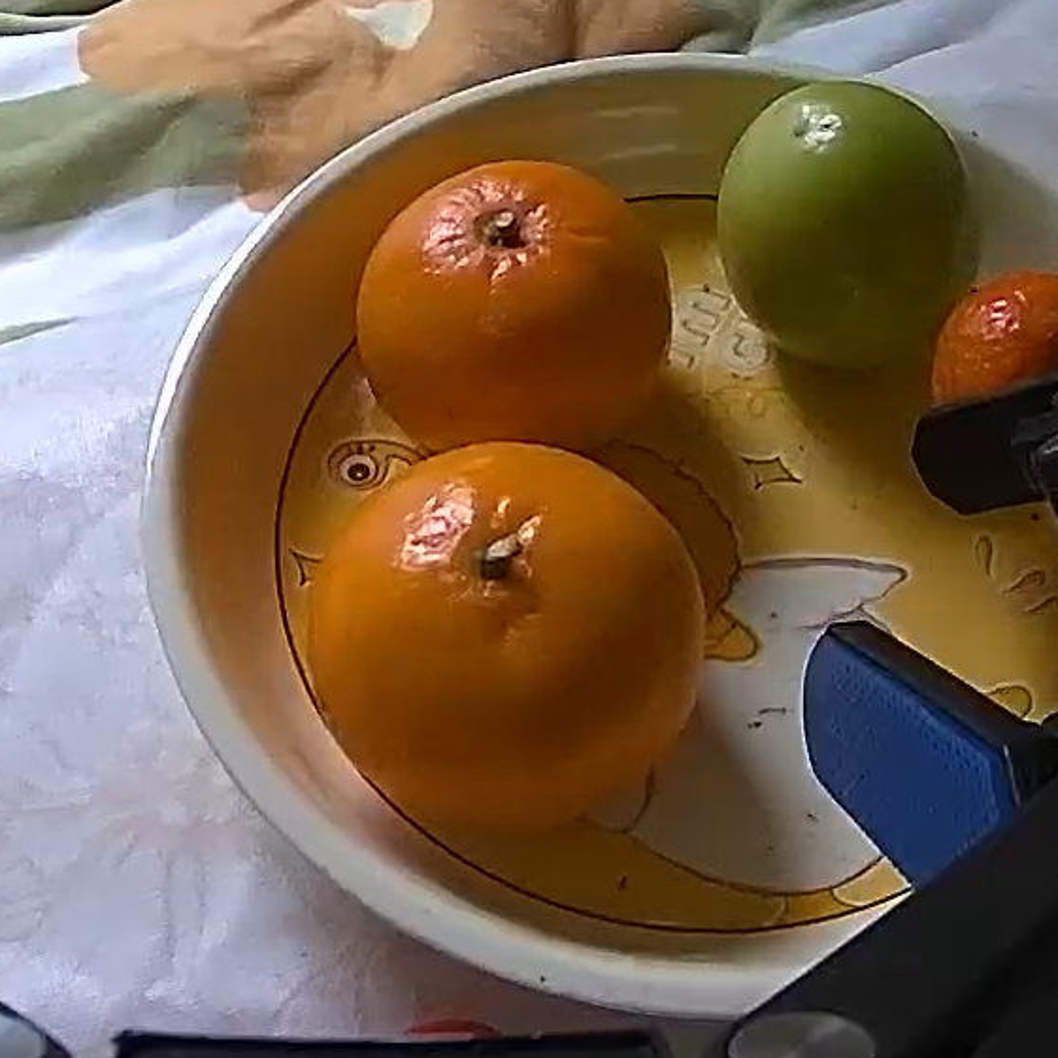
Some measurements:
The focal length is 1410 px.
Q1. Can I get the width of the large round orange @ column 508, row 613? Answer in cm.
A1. 6.0 cm

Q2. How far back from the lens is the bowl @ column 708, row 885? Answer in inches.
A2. 8.5 in

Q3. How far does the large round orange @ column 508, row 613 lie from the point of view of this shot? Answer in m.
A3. 0.197 m

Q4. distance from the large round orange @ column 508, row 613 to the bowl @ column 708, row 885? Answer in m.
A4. 0.065 m

